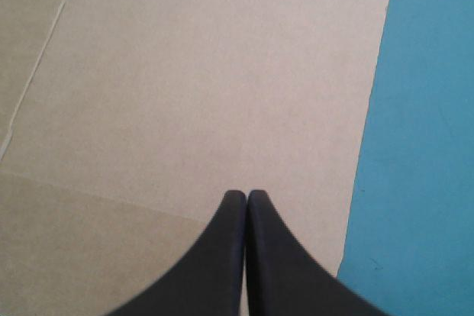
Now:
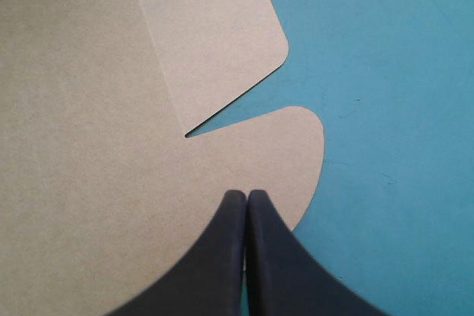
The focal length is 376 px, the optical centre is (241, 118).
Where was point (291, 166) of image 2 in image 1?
hidden
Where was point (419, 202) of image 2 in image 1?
[396, 294]
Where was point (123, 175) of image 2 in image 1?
[151, 228]
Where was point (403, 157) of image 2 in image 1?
[391, 252]
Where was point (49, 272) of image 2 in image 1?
[75, 307]
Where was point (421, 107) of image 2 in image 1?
[413, 210]
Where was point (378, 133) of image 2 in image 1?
[374, 227]
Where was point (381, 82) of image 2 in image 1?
[384, 182]
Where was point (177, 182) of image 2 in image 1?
hidden
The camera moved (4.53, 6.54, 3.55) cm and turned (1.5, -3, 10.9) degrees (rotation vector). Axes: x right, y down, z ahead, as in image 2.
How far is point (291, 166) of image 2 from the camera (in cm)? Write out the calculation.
Same point in image 1: hidden, so can't triangulate
Depth ≈ 26.8 cm
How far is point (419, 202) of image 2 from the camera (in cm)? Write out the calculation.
Same point in image 1: (396, 294)
Lens distortion: small
With the camera's turn undone = (396, 294) rotated by (-1.5, 3, -10.9) degrees = (454, 275)
Shift in y = 275 - 202 = 73 px
Pixels from centre = 275 - 118 = 157 px
Depth = (focal length * move down - pixels from centre * move ahead) / shift = (376 * 6.54 - 157 * 3.55) / 73 = (2459.04 - 557.35) / 73 = 1901.69 / 73 = 26.1 cm
